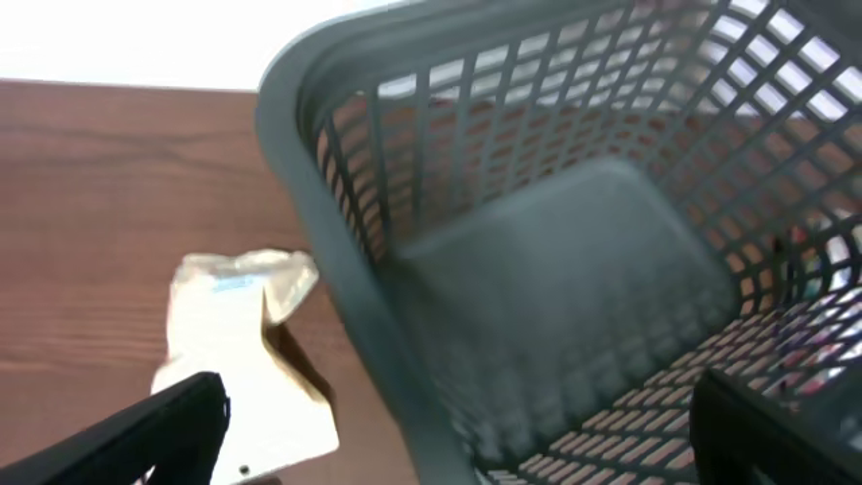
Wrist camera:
* **depth at the white packet at pixel x=237, y=352:** 375 millimeters
